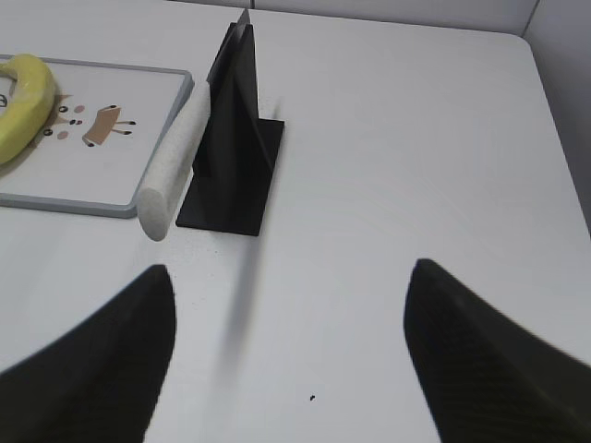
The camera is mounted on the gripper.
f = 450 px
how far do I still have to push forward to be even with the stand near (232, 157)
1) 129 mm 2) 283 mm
2) 283 mm
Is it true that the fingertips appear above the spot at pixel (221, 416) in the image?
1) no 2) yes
2) yes
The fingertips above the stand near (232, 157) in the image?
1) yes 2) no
2) no
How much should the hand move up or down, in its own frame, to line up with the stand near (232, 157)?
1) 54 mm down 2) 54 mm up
1) 54 mm down
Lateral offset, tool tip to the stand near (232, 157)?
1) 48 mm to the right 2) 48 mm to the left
2) 48 mm to the left
